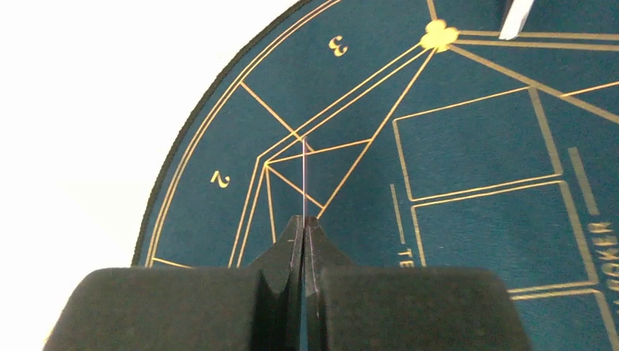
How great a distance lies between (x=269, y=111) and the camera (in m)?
0.257

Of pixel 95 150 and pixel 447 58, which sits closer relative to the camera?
pixel 447 58

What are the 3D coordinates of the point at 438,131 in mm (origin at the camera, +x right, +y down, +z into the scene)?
(87, -32, 213)

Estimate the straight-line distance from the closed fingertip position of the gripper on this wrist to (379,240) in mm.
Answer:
83

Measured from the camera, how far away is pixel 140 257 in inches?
10.72

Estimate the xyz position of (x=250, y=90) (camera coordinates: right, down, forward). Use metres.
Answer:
(-0.052, -0.075, 0.267)

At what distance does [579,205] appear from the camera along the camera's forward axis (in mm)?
182

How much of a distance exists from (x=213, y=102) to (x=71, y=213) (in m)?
0.184

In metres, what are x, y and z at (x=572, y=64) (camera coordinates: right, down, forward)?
(0.165, -0.072, 0.196)

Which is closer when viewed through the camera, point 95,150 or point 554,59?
point 554,59

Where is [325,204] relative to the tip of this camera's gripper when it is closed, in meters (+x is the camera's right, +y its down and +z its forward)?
(0.013, 0.000, 0.080)

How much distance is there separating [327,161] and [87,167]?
248 millimetres

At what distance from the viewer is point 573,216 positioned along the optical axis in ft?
0.596

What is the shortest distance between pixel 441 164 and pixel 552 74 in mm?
88

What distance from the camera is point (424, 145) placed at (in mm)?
215

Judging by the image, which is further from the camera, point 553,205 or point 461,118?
point 461,118

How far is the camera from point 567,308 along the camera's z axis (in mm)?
175

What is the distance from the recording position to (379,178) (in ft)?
0.722

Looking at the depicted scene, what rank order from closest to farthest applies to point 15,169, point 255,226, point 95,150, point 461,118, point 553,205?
1. point 553,205
2. point 461,118
3. point 255,226
4. point 95,150
5. point 15,169

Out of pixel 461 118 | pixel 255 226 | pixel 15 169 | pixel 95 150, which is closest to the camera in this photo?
pixel 461 118

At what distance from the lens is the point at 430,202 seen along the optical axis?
20.7 centimetres

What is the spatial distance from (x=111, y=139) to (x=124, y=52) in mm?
84

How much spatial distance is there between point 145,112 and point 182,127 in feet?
0.162

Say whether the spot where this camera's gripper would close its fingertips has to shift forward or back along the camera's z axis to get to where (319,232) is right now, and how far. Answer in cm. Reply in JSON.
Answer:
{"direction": "back", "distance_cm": 3.4}

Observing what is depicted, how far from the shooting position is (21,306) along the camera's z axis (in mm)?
305

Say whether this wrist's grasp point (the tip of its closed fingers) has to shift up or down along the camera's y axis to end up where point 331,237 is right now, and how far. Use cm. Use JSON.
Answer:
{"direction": "down", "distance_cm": 2.3}

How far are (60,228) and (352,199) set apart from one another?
29.3 centimetres
